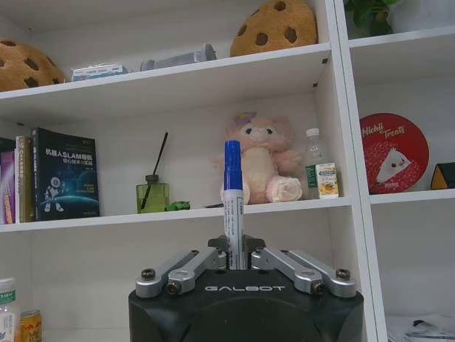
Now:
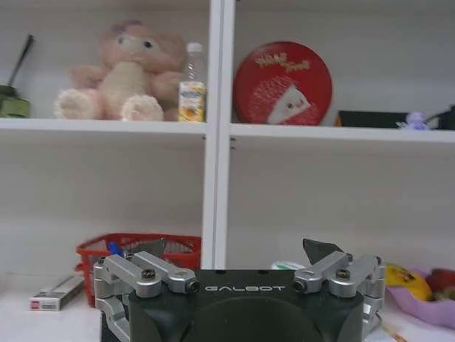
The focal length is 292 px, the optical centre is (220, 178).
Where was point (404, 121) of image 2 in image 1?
out of view
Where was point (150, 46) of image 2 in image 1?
[271, 132]
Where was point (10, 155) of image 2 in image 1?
[156, 228]
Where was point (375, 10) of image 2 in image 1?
[448, 74]
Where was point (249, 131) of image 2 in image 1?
[386, 200]
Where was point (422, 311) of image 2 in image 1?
out of view
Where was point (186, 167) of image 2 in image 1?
[305, 223]
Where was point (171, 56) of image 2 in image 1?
[285, 136]
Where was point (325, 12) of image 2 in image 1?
[404, 81]
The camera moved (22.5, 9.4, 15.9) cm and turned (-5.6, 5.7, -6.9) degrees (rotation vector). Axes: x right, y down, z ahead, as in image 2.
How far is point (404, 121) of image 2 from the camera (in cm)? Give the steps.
Match in image 1: out of view, so can't triangulate
Estimated depth ~ 59.3 cm
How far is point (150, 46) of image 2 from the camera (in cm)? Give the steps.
Match in image 1: (271, 132)
Lens distortion: small
With the camera's turn undone = (271, 132) rotated by (5.6, -5.7, 6.9) degrees = (249, 108)
Disparity in x = 249 - 150 = 99 px
Pixels from centre = 249 - 220 = 29 px
Depth = (focal length * move right - pixels from centre * move ahead) / disparity = (292 * 22.5 - 29 * 15.9) / 99 = (6570 - 461.1) / 99 = 6108.9 / 99 = 61.7 cm
